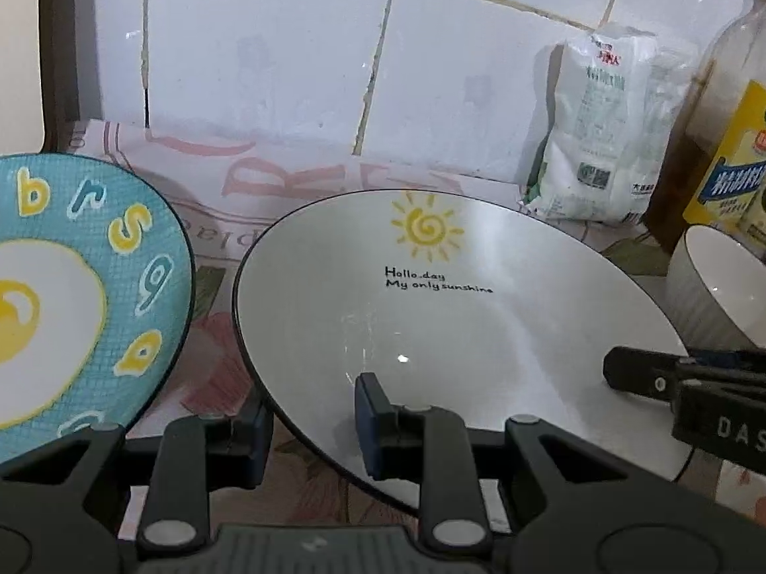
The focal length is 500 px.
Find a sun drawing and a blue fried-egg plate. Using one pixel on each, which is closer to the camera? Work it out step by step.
Sun drawing: pixel (432, 232), depth ≈ 25.7 cm
Blue fried-egg plate: pixel (13, 307), depth ≈ 19.8 cm
Compare the depths: 19.8 < 25.7
Closer to the camera: blue fried-egg plate
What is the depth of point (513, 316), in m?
0.232
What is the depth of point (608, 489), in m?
0.063
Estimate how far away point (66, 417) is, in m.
0.164
